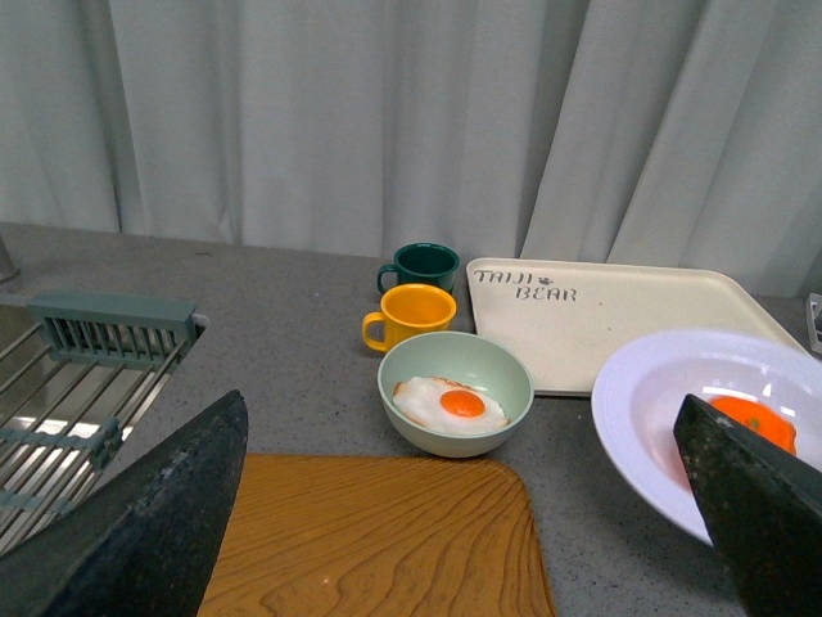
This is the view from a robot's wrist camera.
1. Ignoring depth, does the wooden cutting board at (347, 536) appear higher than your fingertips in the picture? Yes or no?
No.
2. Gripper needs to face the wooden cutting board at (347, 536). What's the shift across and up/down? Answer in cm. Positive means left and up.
(5.5, -25.0)
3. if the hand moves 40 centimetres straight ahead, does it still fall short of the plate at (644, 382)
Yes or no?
No.
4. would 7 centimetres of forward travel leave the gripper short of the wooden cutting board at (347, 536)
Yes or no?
Yes.
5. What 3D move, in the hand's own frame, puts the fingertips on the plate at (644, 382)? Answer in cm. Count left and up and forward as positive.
(-19.0, -20.1, 27.1)
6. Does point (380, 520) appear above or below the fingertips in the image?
Below.
